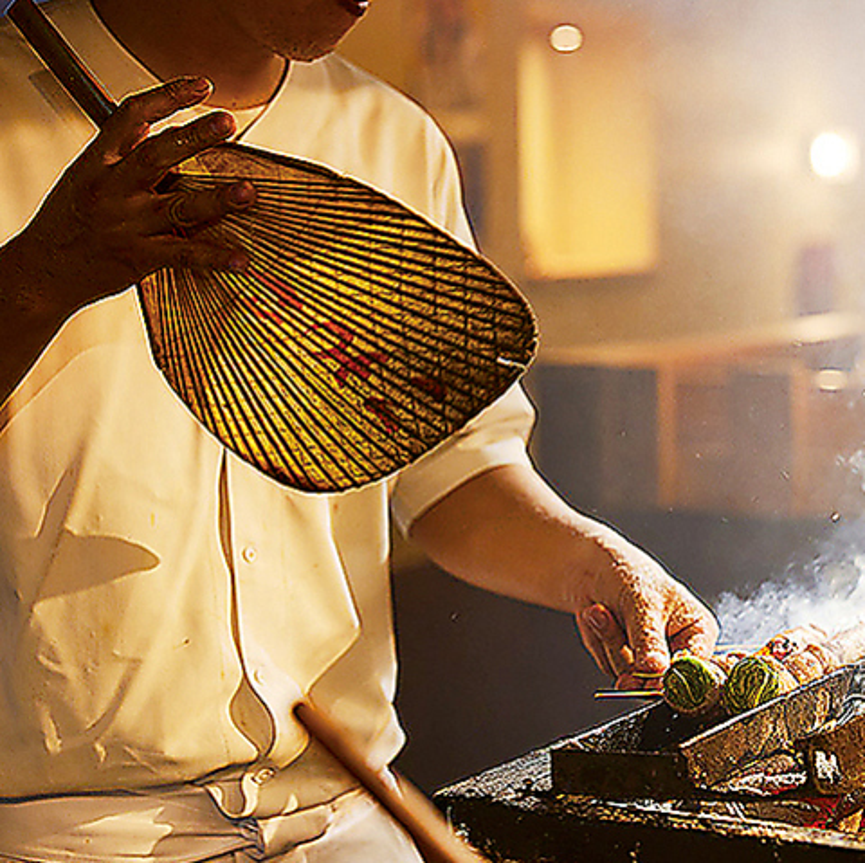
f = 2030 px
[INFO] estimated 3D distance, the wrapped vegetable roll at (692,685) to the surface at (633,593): 0.21 m
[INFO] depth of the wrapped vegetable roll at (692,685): 1.66 m
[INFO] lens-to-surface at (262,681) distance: 1.82 m
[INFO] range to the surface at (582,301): 2.23 m
